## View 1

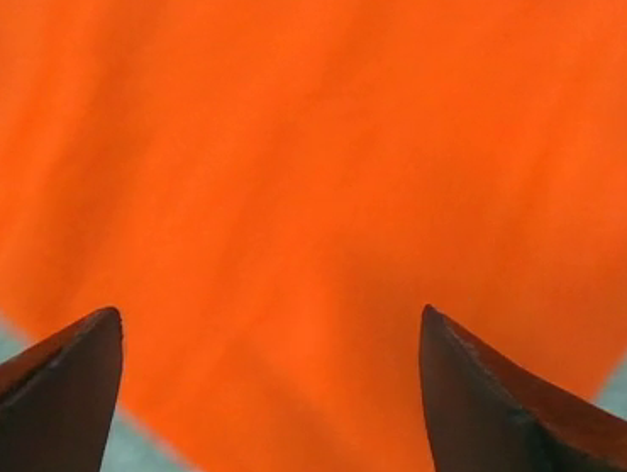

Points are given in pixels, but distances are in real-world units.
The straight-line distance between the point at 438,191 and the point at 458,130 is 2.3 cm.
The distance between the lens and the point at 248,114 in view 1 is 24.2 cm.
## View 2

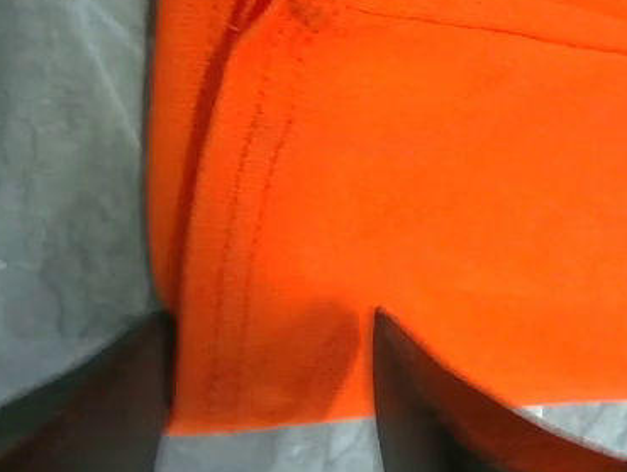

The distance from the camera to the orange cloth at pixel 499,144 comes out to 15.3 cm.
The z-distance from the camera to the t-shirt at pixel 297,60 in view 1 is 23.8 cm.
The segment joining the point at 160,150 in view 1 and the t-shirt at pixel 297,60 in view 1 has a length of 6.0 cm.
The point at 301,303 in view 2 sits 15.1 cm from the camera.
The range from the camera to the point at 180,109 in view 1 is 24.2 cm.
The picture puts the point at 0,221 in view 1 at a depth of 25.1 cm.
